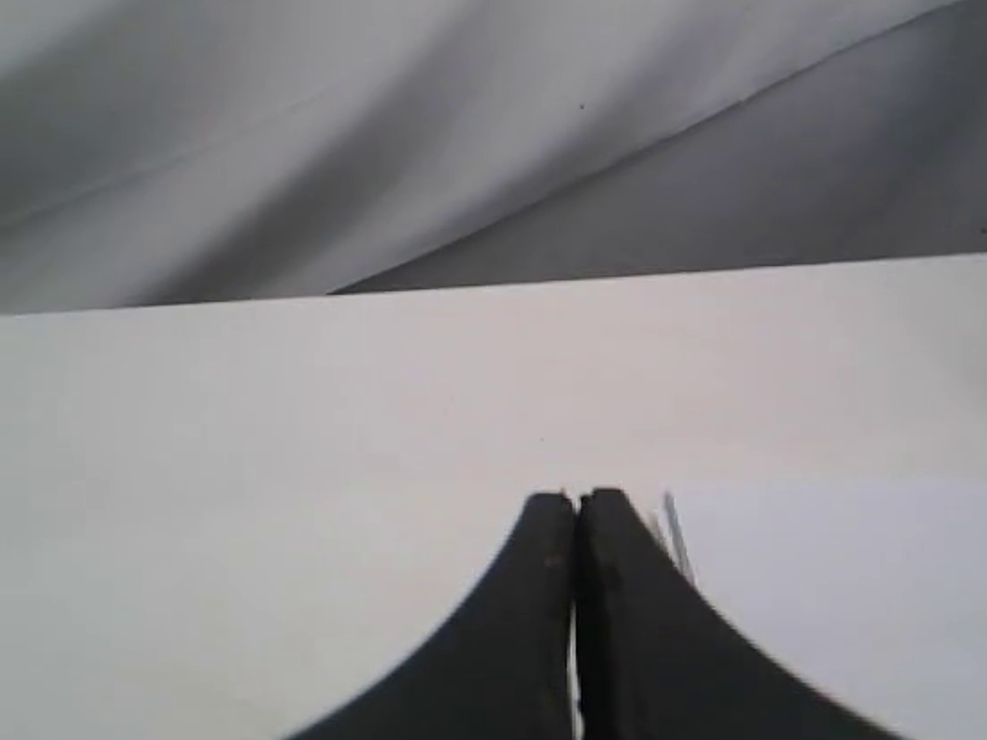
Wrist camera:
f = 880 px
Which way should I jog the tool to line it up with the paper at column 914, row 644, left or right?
Right!

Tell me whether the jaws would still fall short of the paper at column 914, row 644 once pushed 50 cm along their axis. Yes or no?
No.

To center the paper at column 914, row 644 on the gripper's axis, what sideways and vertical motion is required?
Right: 14.8 cm; down: 18.1 cm.

